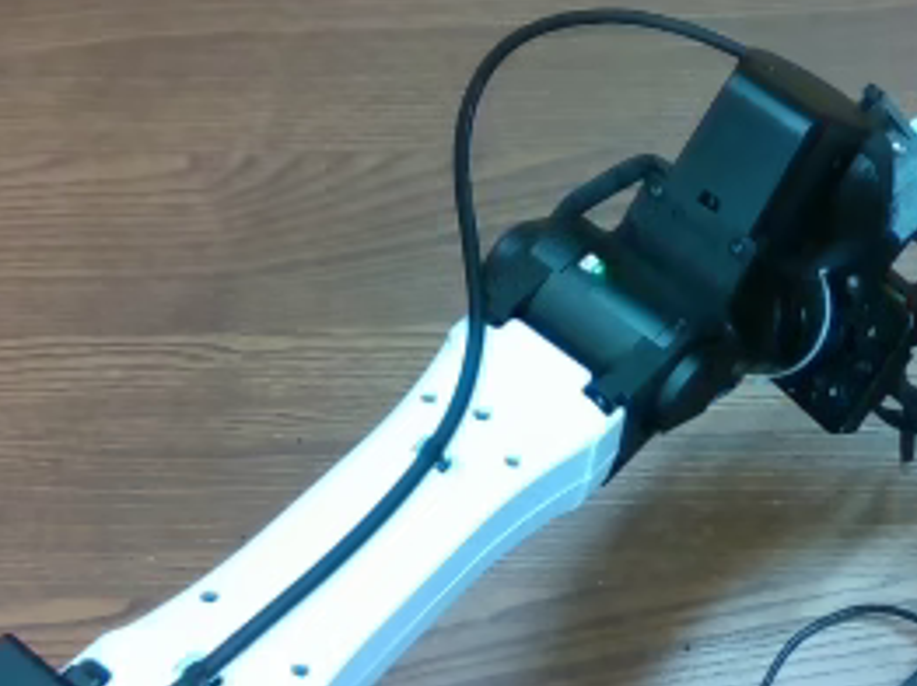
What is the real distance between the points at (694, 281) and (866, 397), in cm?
12.5
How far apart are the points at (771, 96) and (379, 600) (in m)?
0.22
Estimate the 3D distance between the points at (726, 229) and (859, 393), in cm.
13.3
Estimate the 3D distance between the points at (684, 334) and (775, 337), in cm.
11.1
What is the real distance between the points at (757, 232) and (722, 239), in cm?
1.8
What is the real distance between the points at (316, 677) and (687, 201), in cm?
22.1
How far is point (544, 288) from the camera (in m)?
0.53
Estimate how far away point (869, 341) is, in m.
0.67
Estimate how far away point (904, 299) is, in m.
0.66
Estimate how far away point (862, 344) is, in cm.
67.0
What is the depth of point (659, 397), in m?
0.54
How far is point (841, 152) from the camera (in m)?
0.58
